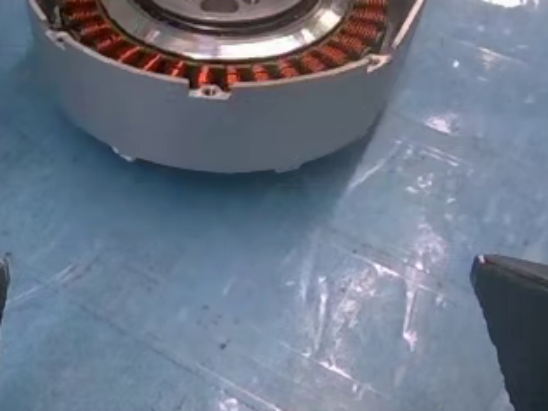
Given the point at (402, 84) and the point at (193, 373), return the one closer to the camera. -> the point at (193, 373)
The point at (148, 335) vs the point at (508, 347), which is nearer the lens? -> the point at (508, 347)
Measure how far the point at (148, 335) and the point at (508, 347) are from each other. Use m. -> 0.069 metres
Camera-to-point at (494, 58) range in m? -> 0.202 metres
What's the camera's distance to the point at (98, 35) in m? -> 0.147 metres
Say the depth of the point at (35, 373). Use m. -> 0.127 metres
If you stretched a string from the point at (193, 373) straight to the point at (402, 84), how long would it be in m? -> 0.101 metres
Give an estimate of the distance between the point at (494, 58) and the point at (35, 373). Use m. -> 0.150 metres
